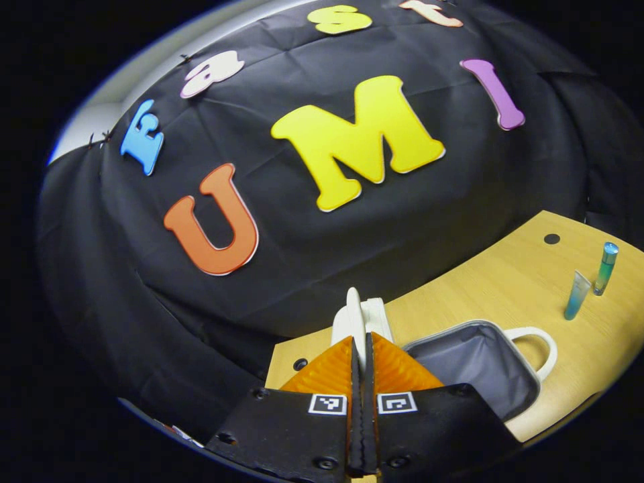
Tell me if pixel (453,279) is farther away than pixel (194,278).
nope
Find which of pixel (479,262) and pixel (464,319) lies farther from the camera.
pixel (479,262)
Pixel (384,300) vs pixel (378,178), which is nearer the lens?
pixel (378,178)
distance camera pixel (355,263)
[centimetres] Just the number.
51.7
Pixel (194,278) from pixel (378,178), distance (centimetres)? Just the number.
63.6
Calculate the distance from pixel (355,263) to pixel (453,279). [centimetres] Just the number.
28.7
